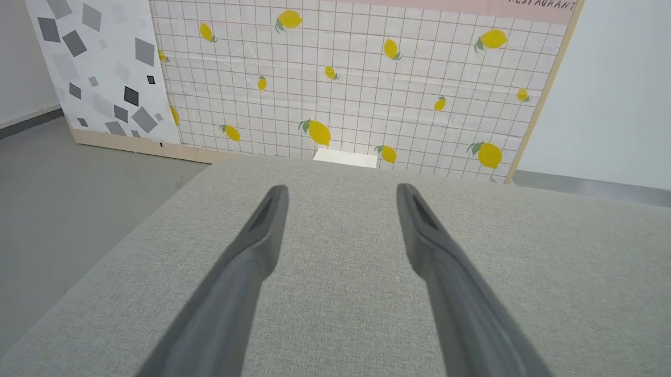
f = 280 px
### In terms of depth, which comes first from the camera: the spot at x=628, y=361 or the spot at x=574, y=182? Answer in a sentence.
The nearer to the camera, of the spot at x=628, y=361 and the spot at x=574, y=182, is the spot at x=628, y=361.

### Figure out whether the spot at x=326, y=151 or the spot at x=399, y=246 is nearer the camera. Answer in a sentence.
Between the spot at x=399, y=246 and the spot at x=326, y=151, the one closer to the camera is the spot at x=399, y=246.

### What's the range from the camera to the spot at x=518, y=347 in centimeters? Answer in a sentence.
In this image, the depth of the spot at x=518, y=347 is roughly 6.3 centimeters.

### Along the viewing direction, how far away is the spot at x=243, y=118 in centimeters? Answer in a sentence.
Looking through the camera, the spot at x=243, y=118 is about 101.0 centimeters away.

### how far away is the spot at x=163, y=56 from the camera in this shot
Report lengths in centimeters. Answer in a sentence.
The spot at x=163, y=56 sits 91.9 centimeters from the camera.

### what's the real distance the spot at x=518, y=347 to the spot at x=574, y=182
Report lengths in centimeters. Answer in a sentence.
distance from the spot at x=518, y=347 to the spot at x=574, y=182 is roughly 140.8 centimeters

